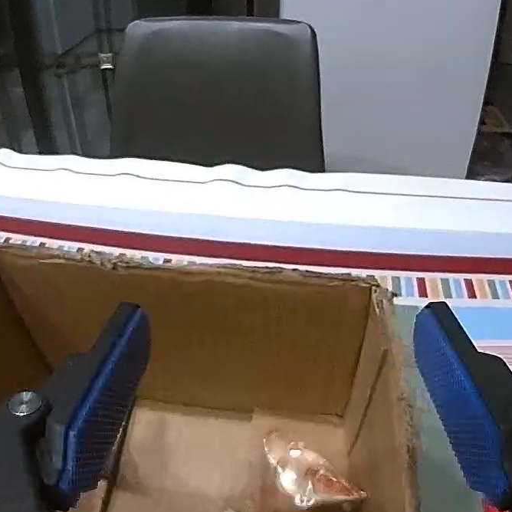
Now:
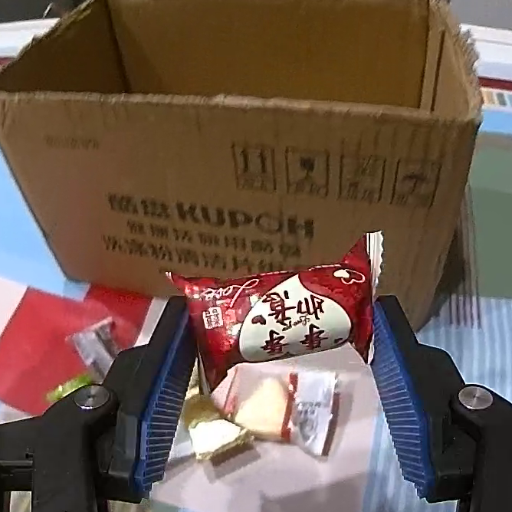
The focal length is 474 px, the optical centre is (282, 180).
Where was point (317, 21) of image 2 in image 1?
[234, 307]
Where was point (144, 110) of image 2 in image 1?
out of view
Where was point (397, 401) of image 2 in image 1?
on the gripper
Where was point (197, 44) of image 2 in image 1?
[97, 312]
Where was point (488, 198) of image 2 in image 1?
[428, 437]
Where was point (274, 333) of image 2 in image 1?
out of view
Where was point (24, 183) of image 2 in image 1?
out of view
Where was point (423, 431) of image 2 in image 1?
on the gripper
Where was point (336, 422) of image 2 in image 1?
out of view
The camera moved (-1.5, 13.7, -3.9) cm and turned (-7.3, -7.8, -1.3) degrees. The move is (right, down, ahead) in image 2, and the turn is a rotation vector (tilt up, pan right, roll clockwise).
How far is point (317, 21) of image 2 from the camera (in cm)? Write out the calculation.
Same point in image 1: (234, 307)
Lens distortion: too large to triangulate
Estimated depth ≈ 28.9 cm
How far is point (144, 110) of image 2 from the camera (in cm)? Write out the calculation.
Same point in image 1: out of view, so can't triangulate
Estimated depth ≈ 18.0 cm
